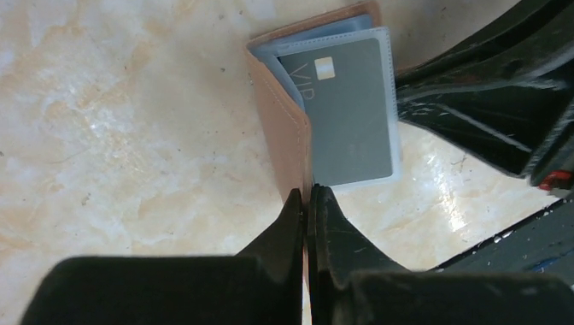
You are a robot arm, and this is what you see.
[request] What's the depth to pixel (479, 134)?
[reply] 17.9 cm
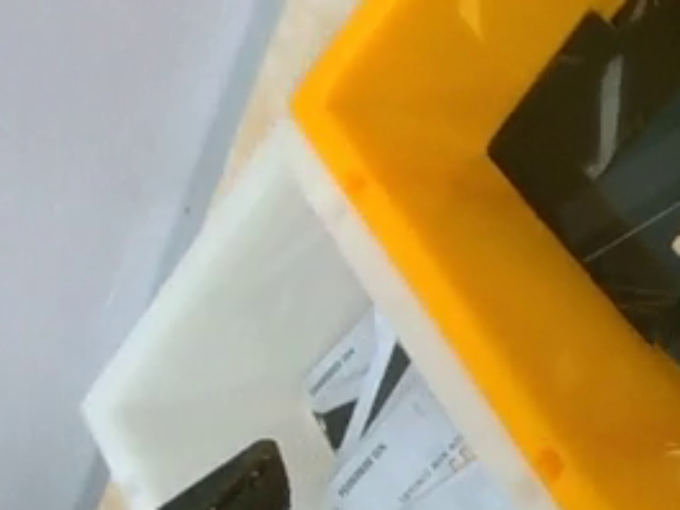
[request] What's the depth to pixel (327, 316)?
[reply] 36.3 cm
